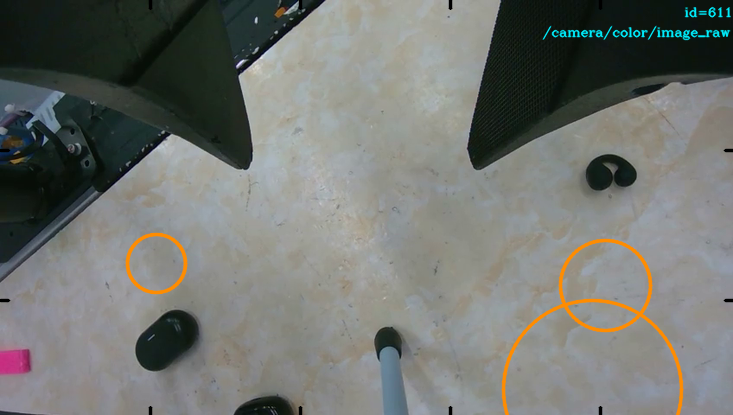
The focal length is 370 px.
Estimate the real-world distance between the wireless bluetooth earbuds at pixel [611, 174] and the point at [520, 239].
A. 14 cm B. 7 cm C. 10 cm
B
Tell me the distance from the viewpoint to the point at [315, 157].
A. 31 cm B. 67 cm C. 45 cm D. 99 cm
A
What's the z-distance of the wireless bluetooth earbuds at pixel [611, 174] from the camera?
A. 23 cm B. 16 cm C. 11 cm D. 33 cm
A
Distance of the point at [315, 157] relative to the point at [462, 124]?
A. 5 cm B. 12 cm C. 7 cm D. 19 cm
B
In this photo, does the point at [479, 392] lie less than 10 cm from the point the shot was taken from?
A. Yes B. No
B
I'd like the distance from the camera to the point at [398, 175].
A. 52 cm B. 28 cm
B
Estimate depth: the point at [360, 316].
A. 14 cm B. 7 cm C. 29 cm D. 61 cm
C
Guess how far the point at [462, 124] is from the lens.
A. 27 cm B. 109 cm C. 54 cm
A
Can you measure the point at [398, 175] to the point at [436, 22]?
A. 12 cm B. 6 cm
A
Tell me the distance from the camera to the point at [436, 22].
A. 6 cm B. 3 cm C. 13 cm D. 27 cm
D
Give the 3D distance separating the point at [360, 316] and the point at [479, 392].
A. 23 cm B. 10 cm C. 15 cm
B
